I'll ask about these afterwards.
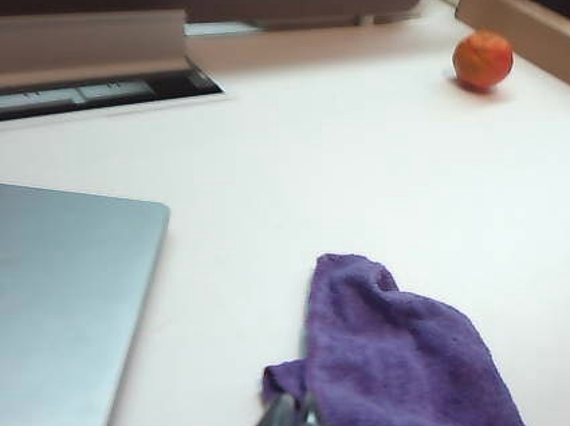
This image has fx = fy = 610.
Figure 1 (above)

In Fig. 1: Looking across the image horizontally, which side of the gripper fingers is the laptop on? left
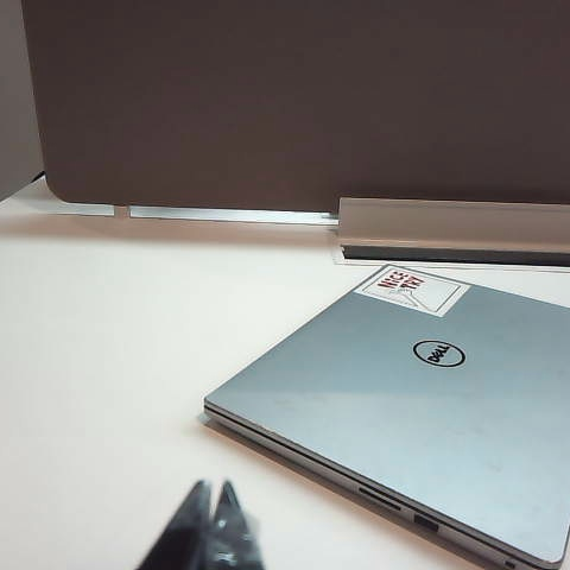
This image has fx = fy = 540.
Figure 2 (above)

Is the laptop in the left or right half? right
